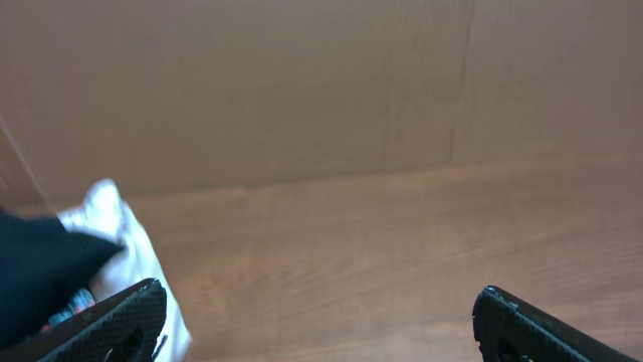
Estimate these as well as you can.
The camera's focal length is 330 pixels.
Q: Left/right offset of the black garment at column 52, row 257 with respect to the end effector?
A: left 215 mm
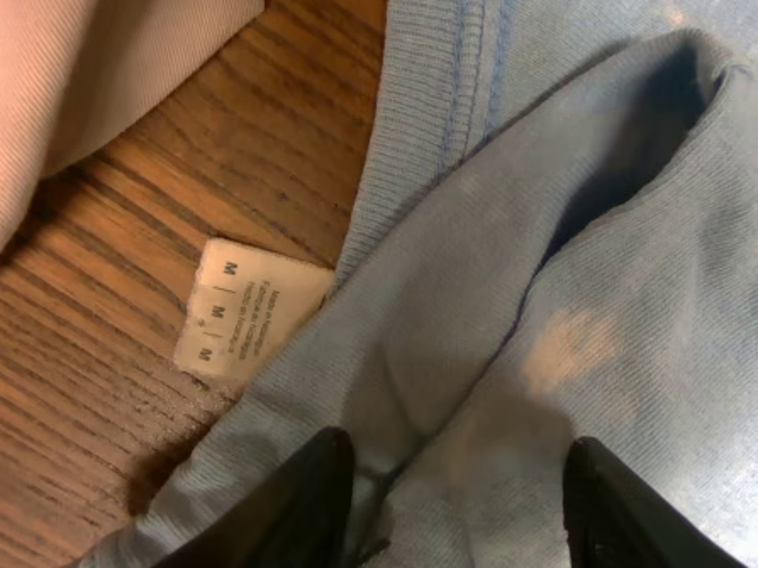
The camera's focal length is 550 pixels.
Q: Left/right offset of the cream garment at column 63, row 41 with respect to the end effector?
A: left 51 mm
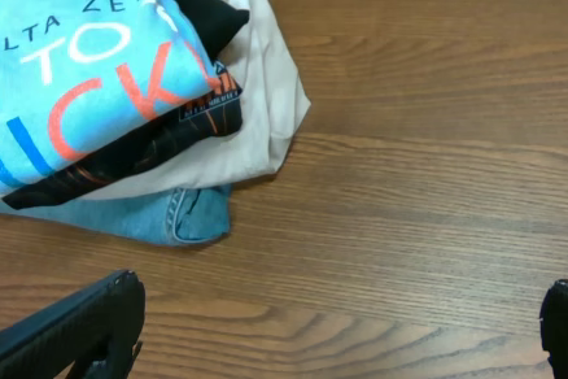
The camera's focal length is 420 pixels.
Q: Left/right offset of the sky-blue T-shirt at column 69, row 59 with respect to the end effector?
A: left 170 mm
